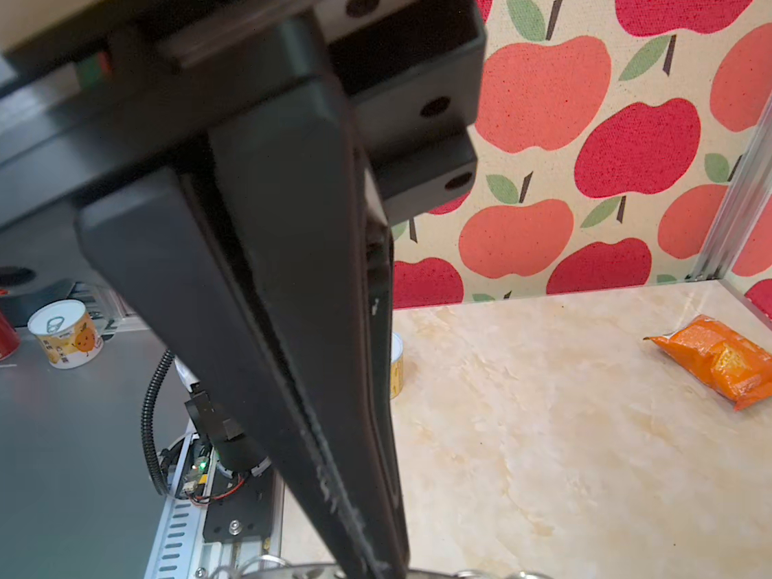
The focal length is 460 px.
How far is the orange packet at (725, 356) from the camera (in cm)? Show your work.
Real span ≈ 7.9 cm
Endpoints: (707, 384), (740, 334)
Span in pixels = sqrt((740 - 707)^2 + (384 - 334)^2) = 60 px
Distance = focal length * real span / span in pixels = 460 * 7.9 / 60 = 60.6 cm
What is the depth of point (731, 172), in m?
0.72
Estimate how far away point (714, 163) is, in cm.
71.0
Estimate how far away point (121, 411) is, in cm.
61.5
